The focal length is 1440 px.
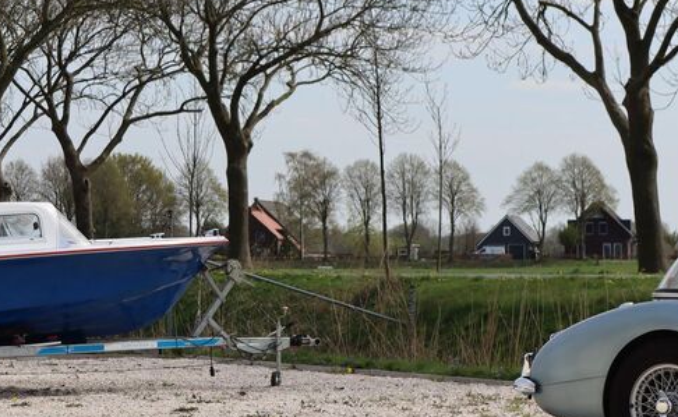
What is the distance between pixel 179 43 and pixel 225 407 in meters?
24.8

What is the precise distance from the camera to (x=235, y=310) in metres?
25.8

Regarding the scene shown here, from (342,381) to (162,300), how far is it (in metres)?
2.31

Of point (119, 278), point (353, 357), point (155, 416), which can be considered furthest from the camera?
point (353, 357)

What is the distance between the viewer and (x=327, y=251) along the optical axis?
7376 cm

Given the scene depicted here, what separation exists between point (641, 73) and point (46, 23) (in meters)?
13.4

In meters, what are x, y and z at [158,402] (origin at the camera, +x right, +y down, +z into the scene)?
(-1.82, 1.96, 14.55)

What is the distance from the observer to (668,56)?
29.3 meters

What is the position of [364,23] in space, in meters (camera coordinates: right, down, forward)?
(0.66, -4.78, 37.29)

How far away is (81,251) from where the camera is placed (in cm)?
1559

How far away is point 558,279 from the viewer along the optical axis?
23.5m

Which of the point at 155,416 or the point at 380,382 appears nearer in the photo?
the point at 155,416

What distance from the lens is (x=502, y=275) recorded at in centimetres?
2643

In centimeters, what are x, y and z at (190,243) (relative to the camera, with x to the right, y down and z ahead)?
(-167, 39, 1622)

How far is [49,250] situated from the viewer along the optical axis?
50.9 ft

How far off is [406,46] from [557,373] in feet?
91.5

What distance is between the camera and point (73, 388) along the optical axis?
1637 cm

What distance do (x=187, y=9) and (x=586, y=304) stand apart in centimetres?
1912

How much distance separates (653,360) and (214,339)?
7455 mm

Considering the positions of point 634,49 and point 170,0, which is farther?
point 170,0

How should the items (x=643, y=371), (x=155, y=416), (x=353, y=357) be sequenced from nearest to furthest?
(x=643, y=371) < (x=155, y=416) < (x=353, y=357)

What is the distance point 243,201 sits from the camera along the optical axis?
37.5 m

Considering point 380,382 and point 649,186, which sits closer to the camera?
point 380,382
